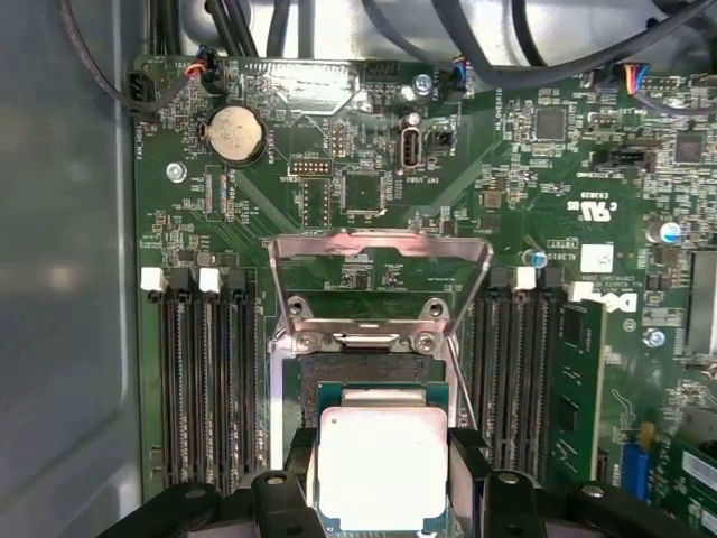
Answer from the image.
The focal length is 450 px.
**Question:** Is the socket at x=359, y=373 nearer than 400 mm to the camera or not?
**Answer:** Yep

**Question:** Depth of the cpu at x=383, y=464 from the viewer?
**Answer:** 148 mm

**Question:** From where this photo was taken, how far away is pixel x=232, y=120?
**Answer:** 165 mm

